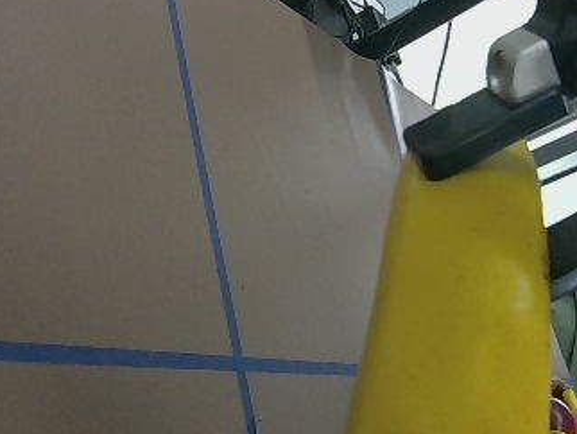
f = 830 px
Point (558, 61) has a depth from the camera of 7.4 inches.
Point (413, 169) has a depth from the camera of 8.2 inches.
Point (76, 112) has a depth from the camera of 21.1 inches.
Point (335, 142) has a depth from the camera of 33.7 inches.
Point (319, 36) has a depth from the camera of 36.6 inches.
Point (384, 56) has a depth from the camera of 45.1 inches.
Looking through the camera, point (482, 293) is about 7.2 inches away.
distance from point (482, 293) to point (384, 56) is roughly 39.2 inches
